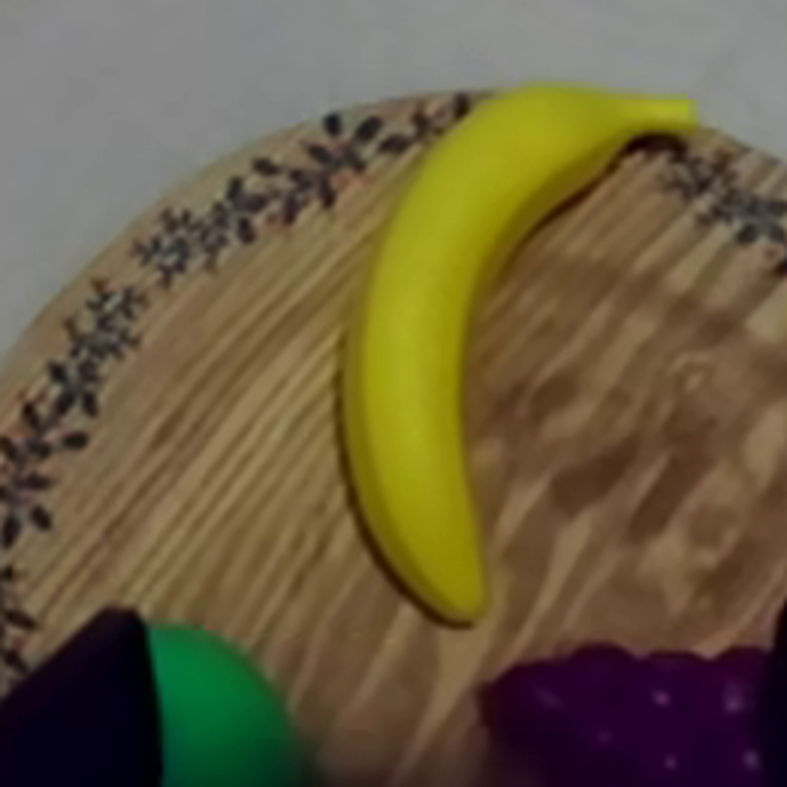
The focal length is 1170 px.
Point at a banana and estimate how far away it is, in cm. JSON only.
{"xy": [429, 312], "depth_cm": 31.1}
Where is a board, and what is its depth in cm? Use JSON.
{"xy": [701, 493], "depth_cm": 32.0}
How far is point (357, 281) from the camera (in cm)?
34.7
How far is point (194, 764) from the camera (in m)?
0.25
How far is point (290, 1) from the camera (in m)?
0.38
